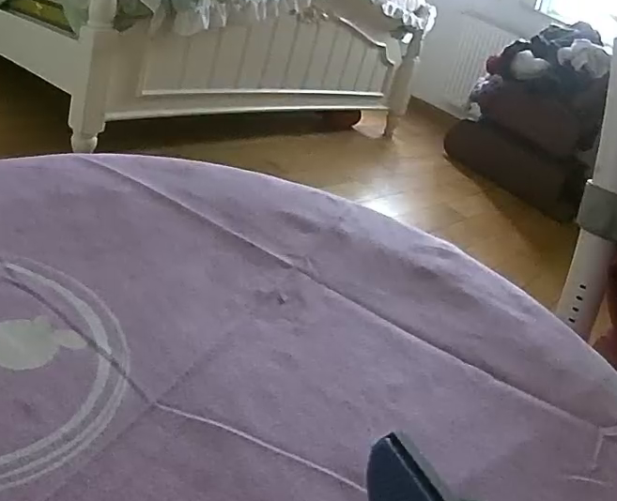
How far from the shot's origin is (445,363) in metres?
0.32

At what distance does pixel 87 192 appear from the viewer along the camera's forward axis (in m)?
0.34

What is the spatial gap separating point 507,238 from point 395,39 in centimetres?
107.8

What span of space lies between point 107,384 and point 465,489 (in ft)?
0.53

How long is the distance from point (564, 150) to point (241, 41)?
1702mm

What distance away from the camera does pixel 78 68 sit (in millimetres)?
1521

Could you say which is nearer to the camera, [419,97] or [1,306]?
[1,306]

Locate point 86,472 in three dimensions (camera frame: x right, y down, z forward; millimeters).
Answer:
(-74, 78, 180)

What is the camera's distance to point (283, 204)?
40.8cm

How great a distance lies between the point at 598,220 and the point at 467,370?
648 mm

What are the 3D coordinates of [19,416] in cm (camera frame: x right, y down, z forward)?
(-10.4, 6.2, 18.8)

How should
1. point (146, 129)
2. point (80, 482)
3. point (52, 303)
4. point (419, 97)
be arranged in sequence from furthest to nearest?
point (419, 97) → point (146, 129) → point (52, 303) → point (80, 482)

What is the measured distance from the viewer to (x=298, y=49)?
214.5cm

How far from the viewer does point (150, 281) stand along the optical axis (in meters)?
0.29

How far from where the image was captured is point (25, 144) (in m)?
1.67

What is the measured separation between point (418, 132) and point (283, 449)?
3210mm

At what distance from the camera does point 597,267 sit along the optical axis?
847mm

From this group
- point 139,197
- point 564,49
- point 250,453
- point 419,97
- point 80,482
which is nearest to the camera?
point 80,482

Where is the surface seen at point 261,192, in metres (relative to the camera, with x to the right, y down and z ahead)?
(-0.033, -0.041, 0.410)

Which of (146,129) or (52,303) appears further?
(146,129)

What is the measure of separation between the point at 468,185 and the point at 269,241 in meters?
2.53

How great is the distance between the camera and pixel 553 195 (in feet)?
8.85

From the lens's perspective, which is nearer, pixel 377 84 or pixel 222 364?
pixel 222 364
